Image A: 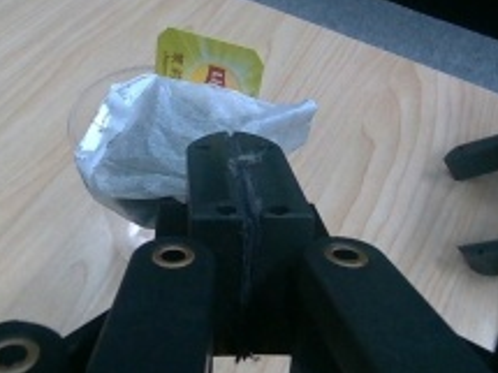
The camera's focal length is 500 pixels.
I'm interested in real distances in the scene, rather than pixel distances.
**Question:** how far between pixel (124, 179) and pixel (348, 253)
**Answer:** Best guess: 58 millimetres.

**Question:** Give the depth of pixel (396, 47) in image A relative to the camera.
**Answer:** 1370 millimetres, roughly.

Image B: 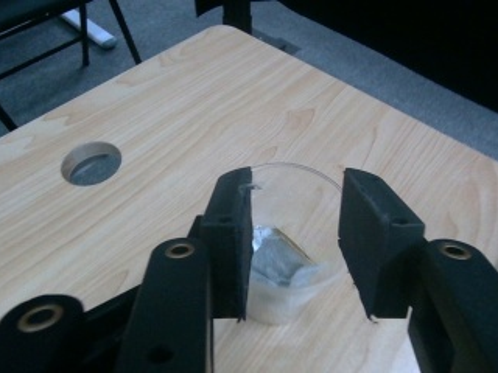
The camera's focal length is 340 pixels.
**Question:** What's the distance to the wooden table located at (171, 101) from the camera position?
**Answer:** 349 millimetres, roughly.

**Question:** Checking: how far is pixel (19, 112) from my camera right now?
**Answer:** The camera is 1205 millimetres from pixel (19, 112).

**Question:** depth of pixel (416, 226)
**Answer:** Somewhere near 73 millimetres.

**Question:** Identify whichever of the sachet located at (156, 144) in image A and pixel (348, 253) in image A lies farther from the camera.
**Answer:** The sachet located at (156, 144) in image A, I'd say.

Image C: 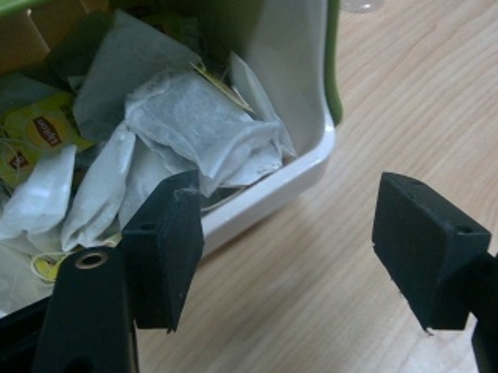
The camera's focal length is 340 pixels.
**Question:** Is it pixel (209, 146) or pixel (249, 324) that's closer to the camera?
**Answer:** The nearer one is pixel (209, 146).

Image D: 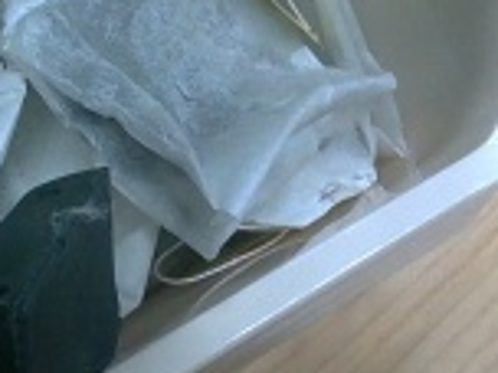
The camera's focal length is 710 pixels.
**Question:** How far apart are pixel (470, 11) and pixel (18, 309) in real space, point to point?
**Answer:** approx 81 millimetres

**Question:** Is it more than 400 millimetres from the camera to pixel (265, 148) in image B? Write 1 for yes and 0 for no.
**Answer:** 0

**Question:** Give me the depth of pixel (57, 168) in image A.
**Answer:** About 307 millimetres from the camera.

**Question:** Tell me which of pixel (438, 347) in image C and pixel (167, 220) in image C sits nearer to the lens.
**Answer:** Pixel (167, 220) in image C is nearer.

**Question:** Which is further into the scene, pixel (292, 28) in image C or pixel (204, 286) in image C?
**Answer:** Pixel (204, 286) in image C is farther.

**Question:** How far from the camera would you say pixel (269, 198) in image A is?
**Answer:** Somewhere near 87 millimetres.

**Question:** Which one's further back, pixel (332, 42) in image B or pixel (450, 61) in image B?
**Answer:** That would be pixel (332, 42) in image B.

